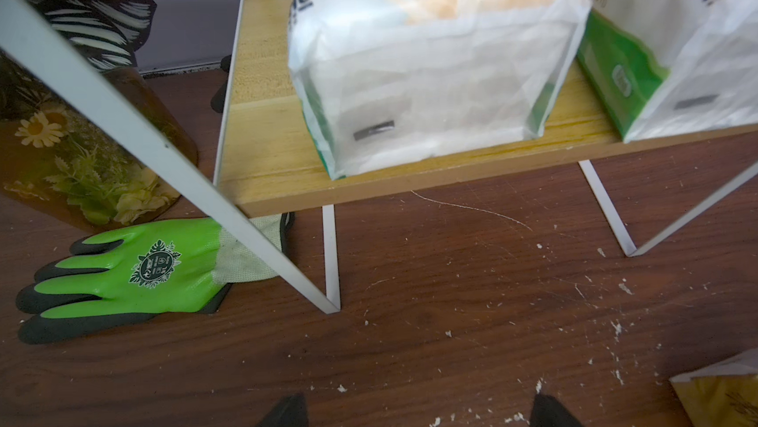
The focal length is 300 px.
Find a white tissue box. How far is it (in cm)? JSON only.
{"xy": [433, 36], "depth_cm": 8.4}
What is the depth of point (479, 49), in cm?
9.0
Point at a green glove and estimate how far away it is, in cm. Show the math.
Pixel: (139, 271)
Edges: (133, 226), (150, 319)
Apparent size = √((150 - 133)² + (319 - 226)²) = 95 px
Actual size ≈ 9.0 cm
Depth = focal length · actual size / apparent size = 300 · 9.0 / 95 = 28.4 cm
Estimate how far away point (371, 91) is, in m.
0.093
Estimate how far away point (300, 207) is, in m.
0.133
